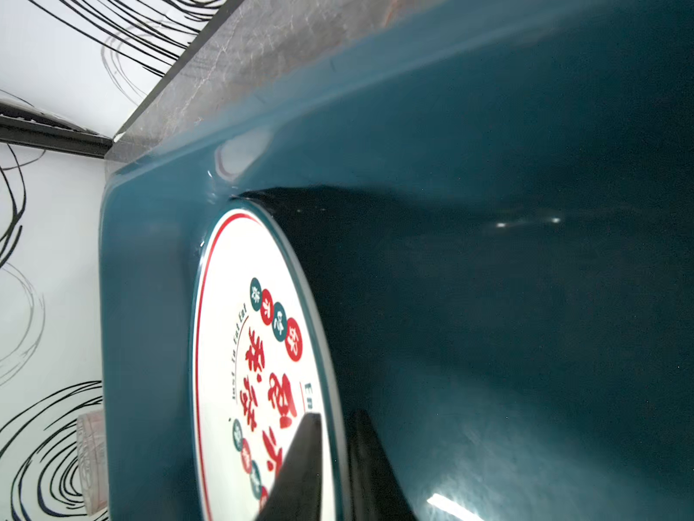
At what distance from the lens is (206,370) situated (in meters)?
0.210

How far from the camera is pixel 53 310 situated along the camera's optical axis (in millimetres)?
474

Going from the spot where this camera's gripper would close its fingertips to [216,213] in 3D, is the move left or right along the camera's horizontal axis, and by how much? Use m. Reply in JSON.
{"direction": "left", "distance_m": 0.076}

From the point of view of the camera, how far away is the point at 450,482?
11.2 centimetres

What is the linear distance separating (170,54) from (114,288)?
0.863 ft

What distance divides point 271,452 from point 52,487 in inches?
25.11

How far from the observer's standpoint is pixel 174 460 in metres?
0.224

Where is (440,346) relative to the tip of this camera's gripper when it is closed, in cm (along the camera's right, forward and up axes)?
(4.1, 1.8, 2.0)

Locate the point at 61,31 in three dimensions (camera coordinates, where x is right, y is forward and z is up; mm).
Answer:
(-301, 290, 225)

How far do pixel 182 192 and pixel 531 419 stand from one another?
19.6 cm

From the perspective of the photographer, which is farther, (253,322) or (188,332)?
(188,332)

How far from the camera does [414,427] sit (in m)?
0.121

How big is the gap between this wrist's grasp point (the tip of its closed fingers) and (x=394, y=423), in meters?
0.044

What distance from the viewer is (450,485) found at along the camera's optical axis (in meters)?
0.112

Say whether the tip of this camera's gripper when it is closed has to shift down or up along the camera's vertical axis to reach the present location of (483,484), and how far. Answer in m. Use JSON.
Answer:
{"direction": "down", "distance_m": 0.023}

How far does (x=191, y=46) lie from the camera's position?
0.936 ft

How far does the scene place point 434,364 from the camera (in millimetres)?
114

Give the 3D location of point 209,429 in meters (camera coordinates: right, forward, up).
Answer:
(-0.099, 0.204, -0.113)

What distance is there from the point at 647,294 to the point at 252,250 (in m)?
0.147

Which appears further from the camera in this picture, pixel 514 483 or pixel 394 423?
pixel 394 423

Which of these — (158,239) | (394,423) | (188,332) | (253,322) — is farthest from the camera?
(188,332)

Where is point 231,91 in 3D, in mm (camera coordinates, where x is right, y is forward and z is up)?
(-86, 210, 117)

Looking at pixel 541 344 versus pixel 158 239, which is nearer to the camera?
pixel 541 344

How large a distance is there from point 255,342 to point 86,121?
561mm

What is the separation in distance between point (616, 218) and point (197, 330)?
23.7cm

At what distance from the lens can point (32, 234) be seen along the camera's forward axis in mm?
454

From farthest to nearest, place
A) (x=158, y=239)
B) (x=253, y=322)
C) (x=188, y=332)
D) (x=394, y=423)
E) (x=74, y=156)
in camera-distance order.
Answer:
(x=74, y=156), (x=188, y=332), (x=158, y=239), (x=253, y=322), (x=394, y=423)
